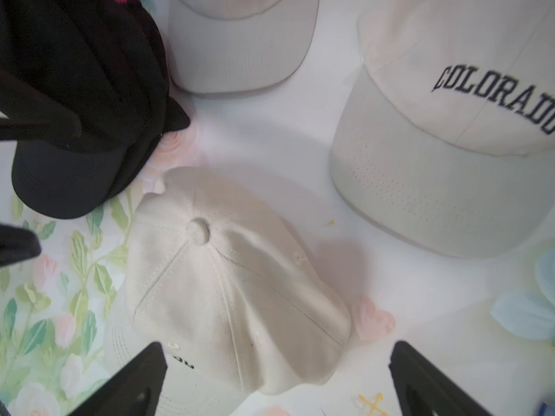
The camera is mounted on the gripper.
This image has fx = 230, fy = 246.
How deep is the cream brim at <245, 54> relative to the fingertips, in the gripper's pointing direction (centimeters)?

~24.7 cm

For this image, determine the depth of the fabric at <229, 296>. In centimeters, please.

~13.6 cm

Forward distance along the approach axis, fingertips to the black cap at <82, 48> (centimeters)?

~16.1 cm

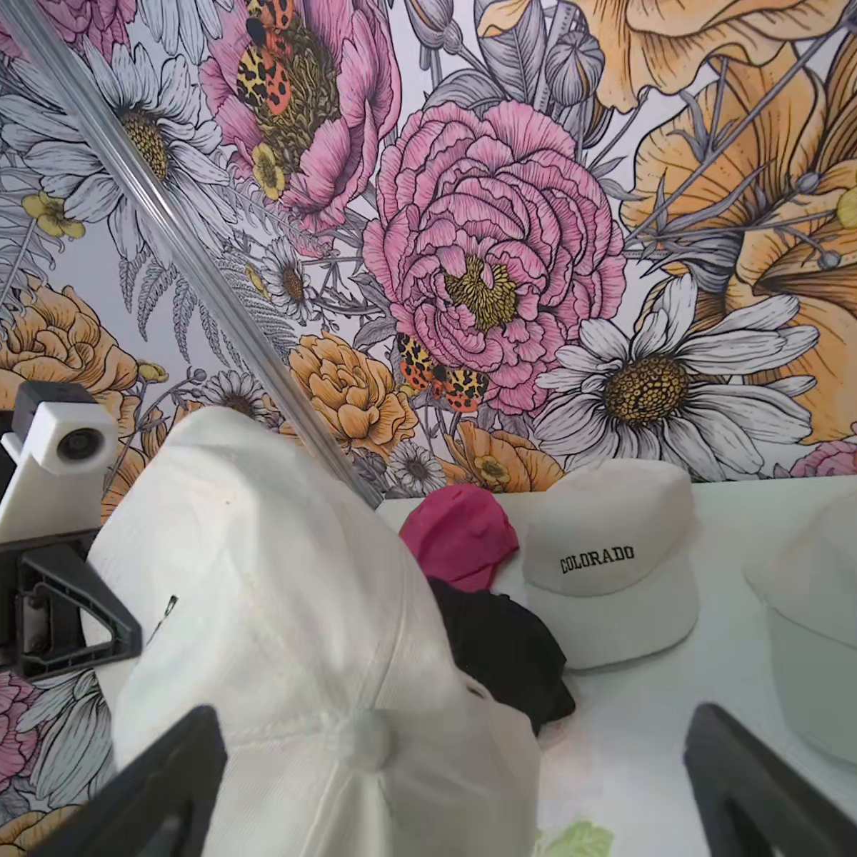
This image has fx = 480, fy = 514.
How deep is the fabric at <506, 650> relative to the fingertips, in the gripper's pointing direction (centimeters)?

~23.5 cm

